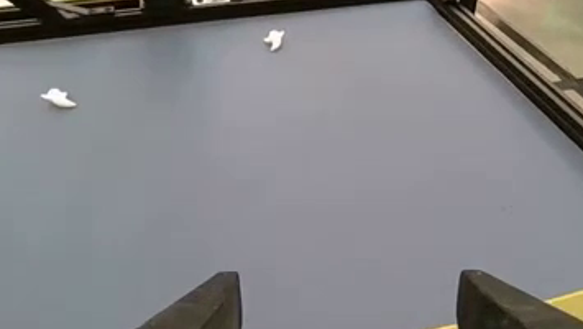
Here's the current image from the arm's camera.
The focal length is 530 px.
**Relative to the camera, is the surface at (163, 224) farther off than the surface at (35, 97)?**
no

**Depth estimate for the surface at (455, 163), please. [centimetres]**
Around 48.4 cm.

**closest to cam between the surface at (189, 194) and the surface at (130, 278)?**
The surface at (130, 278) is closer to the camera.

**If I'm looking through this camera, how far away is the surface at (224, 193) (centimetres)?**
The camera is 45.9 cm from the surface at (224, 193).

